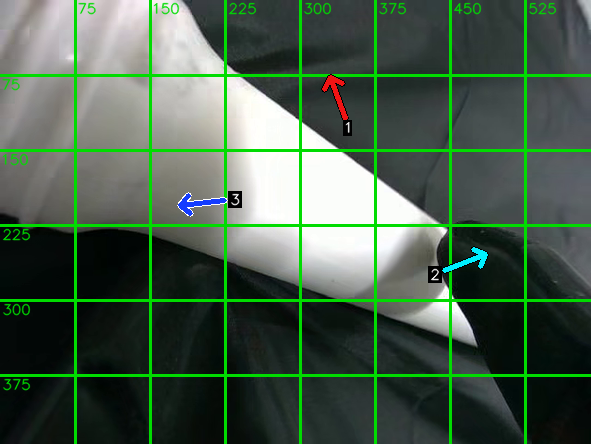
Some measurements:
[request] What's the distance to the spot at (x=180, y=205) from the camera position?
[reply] 65 mm.
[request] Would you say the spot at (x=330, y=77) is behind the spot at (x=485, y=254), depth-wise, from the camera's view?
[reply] Yes.
